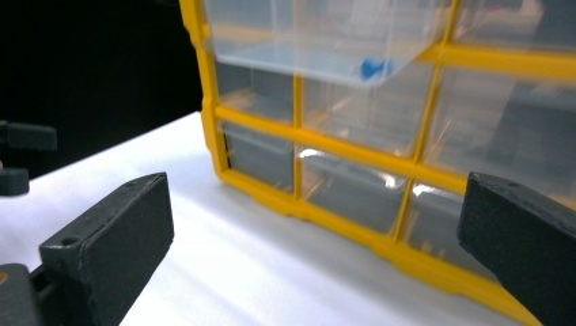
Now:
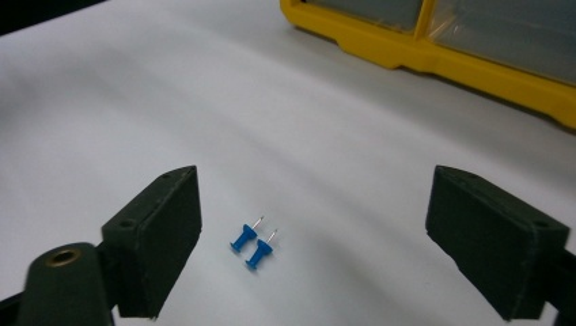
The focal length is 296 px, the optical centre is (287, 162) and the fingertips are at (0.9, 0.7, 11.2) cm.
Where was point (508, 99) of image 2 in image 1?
[350, 239]
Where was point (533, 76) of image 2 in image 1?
[358, 226]
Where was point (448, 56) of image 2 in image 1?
[315, 212]
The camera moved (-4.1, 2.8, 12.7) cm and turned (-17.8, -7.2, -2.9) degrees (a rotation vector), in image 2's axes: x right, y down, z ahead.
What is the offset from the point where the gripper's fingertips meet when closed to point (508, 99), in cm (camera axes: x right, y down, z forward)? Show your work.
In image 1: (350, 239)
Lens distortion: small
Corrected for the turn = (350, 239) rotated by (17.8, 7.2, 2.9) degrees = (386, 150)
Shift in x = 386 - 508 = -122 px
Pixels from centre = 386 - 287 = 99 px
Depth = (focal length · move right - pixels from centre · move ahead) / shift = (296 · (-4.1) - 99 · 12.7) / (-122) = (-1213.6 - 1257.3) / (-122) = -2470.9 / (-122) = 20.3 cm
Right of the camera ≈ 15.4 cm
Down from the camera ≈ -4.3 cm
From the fingertips = (right, down, depth) - fingertips = (15.4, -4.3, 20.3) - (0.9, 0.7, 11.2) = (14.5, -5.0, 9.1) cm
Is that point where the fingertips would close? no
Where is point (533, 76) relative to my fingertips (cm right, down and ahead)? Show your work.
In image 1: (358, 226)
Lens distortion: small
Corrected for the turn = (358, 226) rotated by (17.8, 7.2, 2.9) degrees = (396, 138)
Shift in x = 396 - 533 = -137 px
Pixels from centre = 396 - 287 = 109 px
Depth = (focal length · move right - pixels from centre · move ahead) / shift = (296 · (-4.1) - 109 · 12.7) / (-137) = (-1213.6 - 1384.3) / (-137) = -2597.9 / (-137) = 19.0 cm
Right of the camera = (x - centre x) · depth / focal length = (533 - 287) · 19.0 / 296 = 15.8 cm
Down from the camera = (y - centre y) · depth / focal length = (76 - 162) · 19.0 / 296 = -5.5 cm
From the fingertips = (right, down, depth) - fingertips = (15.8, -5.5, 19.0) - (0.9, 0.7, 11.2) = (14.9, -6.2, 7.8) cm
Is that point where the fingertips would close? no
